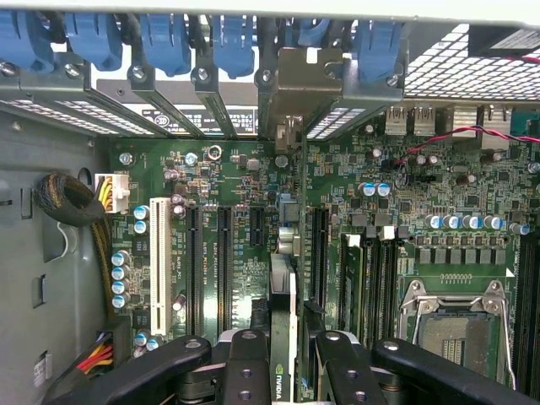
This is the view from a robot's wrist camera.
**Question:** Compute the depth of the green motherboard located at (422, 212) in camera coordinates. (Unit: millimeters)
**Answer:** 221 millimeters

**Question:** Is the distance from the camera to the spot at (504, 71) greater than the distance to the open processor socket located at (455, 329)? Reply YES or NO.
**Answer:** NO

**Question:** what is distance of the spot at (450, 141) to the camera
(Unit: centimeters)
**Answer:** 20.9 centimeters

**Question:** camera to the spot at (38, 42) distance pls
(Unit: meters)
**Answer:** 0.093 meters

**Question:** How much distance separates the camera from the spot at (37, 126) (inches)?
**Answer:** 6.0 inches

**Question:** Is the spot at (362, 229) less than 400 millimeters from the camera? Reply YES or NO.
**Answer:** YES

